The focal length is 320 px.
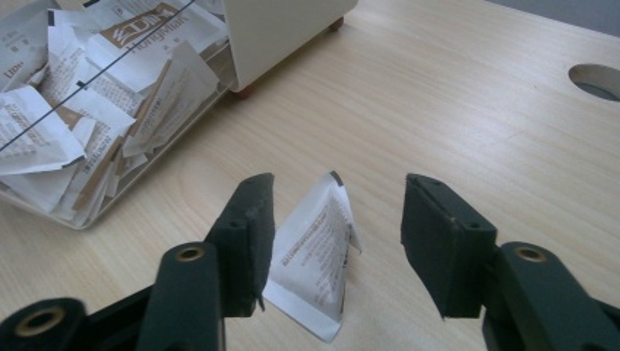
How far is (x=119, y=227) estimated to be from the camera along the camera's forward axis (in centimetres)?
16.7

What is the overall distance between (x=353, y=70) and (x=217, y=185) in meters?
0.142

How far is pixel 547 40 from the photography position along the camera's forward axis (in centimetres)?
28.0

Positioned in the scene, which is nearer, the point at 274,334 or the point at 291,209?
the point at 274,334

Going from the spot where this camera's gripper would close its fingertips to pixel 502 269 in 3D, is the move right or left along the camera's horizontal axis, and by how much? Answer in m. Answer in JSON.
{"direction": "right", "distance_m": 0.031}

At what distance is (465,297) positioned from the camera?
0.242 feet

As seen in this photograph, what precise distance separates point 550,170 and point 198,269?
0.210 metres

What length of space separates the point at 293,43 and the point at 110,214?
0.165 metres

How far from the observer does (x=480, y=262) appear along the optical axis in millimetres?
71

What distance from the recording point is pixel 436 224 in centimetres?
7.9

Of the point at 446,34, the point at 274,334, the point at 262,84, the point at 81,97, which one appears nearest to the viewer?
the point at 274,334

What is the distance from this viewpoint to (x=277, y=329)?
0.445 ft

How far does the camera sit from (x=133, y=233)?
6.49 inches

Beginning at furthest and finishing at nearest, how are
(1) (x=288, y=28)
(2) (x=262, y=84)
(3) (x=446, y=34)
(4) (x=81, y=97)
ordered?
(3) (x=446, y=34) → (2) (x=262, y=84) → (1) (x=288, y=28) → (4) (x=81, y=97)

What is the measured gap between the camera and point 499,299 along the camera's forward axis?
0.066m

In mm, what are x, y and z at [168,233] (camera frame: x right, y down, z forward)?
(-73, 30, 165)

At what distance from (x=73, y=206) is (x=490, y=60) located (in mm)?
306

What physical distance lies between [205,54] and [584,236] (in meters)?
0.223

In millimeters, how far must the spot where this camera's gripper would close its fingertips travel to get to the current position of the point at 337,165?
81

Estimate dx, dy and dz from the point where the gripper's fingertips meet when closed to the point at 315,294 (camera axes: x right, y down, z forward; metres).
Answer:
(-0.006, 0.046, 0.026)

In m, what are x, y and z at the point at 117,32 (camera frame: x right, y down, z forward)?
(-0.106, -0.079, 0.174)

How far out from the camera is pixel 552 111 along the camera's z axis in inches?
8.70

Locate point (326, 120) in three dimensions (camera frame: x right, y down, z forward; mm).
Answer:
(12, -37, 216)

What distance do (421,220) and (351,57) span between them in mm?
208

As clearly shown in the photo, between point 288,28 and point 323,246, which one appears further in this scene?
point 288,28

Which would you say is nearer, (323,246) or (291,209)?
(323,246)

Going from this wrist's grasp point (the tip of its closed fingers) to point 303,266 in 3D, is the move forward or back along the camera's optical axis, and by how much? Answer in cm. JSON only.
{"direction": "forward", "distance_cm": 3.2}
